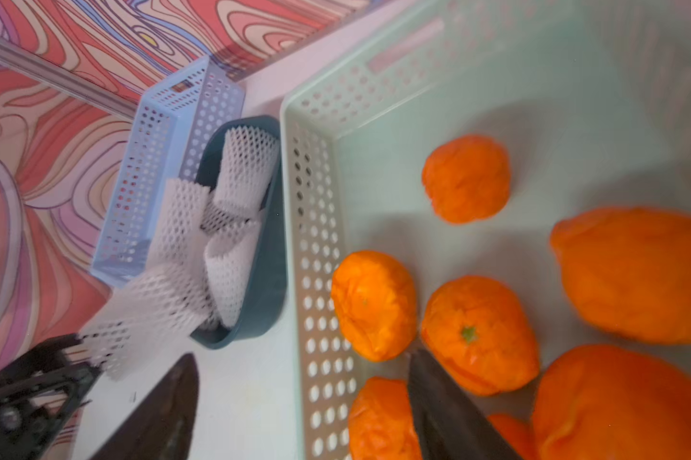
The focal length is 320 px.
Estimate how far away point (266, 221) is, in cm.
33.1
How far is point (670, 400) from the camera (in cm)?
13.4
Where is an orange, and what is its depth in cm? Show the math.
Pixel: (375, 302)
Edges: (336, 314), (415, 295)
Apparent size = sqrt((415 - 336)^2 + (314 - 295)^2) = 81 px
Physical size ≈ 6.3 cm
Distance from the camera = focal length * physical size / apparent size = 320 * 6.3 / 81 = 24.9 cm
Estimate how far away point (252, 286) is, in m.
0.32
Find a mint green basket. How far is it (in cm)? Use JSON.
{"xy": [547, 55], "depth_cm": 25.7}
